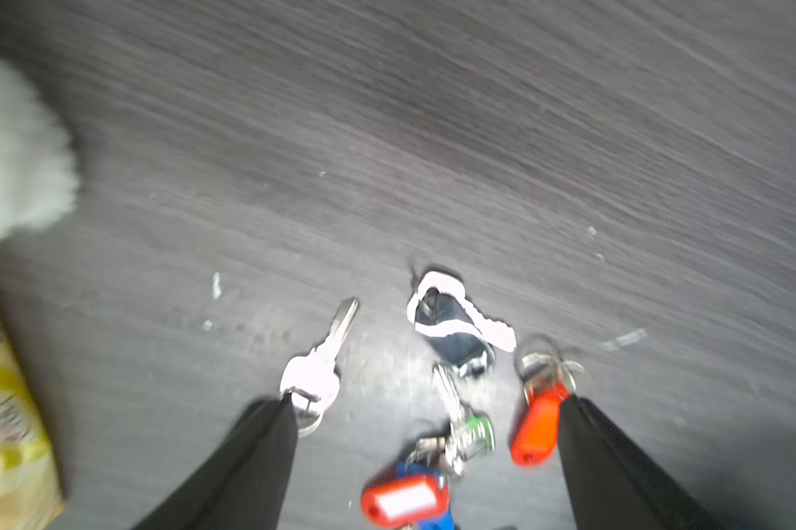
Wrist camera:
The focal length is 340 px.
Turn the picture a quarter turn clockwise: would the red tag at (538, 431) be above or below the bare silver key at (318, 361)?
below
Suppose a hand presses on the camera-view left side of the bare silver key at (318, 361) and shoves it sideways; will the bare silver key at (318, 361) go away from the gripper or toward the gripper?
toward the gripper
